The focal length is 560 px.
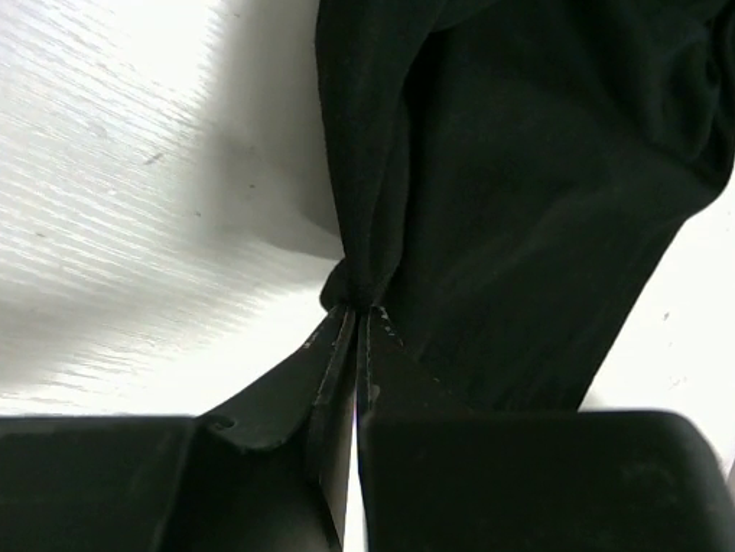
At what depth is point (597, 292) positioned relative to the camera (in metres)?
0.31

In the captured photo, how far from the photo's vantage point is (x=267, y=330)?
7.14 inches

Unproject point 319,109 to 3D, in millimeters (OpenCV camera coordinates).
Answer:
(-15, -51, 171)

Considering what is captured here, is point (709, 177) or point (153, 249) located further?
point (709, 177)

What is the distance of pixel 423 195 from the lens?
199mm

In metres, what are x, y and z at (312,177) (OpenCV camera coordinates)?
(-0.017, -0.031, 0.176)

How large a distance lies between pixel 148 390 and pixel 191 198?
56 mm

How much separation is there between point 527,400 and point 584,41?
176mm

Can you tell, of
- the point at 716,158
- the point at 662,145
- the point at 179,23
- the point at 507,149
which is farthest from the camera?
the point at 716,158

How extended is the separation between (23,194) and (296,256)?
78mm

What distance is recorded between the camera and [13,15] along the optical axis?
117 millimetres

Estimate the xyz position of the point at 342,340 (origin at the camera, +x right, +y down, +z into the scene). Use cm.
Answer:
(-0.5, 1.3, 11.4)

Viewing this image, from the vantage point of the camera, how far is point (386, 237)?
0.616 ft

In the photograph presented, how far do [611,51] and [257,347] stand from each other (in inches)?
7.67

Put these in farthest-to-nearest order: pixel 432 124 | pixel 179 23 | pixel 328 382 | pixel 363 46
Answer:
pixel 432 124, pixel 363 46, pixel 179 23, pixel 328 382

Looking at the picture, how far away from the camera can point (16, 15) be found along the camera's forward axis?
118 mm

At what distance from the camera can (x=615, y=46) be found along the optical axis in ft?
0.78

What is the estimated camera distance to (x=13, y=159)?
0.12m

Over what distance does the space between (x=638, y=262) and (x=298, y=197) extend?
0.773 ft

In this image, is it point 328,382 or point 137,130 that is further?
point 137,130

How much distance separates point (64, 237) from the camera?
0.14 metres

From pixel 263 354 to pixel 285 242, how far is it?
3.7cm

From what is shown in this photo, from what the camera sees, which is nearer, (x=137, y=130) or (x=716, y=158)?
(x=137, y=130)
